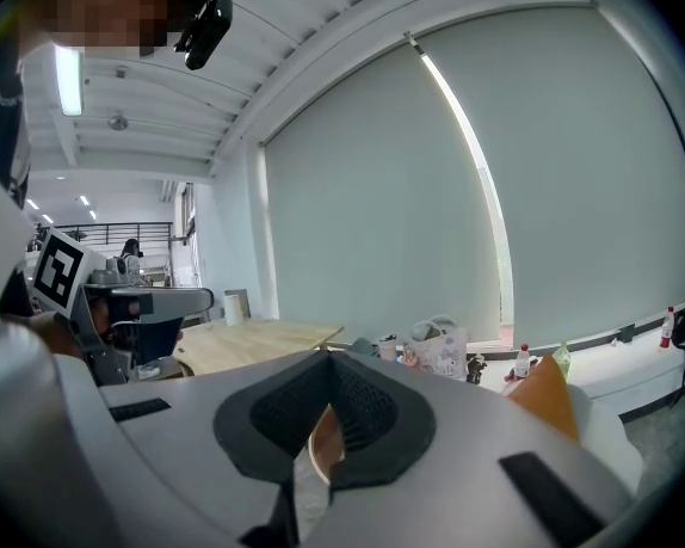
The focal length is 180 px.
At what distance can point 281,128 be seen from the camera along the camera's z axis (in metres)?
1.496

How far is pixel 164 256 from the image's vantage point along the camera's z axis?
14.611 feet

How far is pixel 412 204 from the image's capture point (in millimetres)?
980

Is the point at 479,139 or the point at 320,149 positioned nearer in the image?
the point at 479,139

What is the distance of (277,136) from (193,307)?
6.891ft

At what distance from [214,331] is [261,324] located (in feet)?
1.308

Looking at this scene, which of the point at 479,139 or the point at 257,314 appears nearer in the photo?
the point at 479,139

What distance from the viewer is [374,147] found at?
1.031 meters

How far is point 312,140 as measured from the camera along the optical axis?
1298mm

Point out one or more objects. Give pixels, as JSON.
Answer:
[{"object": "orange cushion", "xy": [542, 399]}]

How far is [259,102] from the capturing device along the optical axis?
1.212 metres

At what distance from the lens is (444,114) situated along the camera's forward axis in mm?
753

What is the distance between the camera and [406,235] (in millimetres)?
1031

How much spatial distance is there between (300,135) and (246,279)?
1.545 metres

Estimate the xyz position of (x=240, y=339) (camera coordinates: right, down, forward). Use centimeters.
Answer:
(-62.4, 41.4, 99.5)

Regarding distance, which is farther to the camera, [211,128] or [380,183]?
[211,128]

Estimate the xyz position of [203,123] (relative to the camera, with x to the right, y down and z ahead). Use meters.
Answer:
(-1.627, -1.768, 1.385)

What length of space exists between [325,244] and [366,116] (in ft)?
3.245
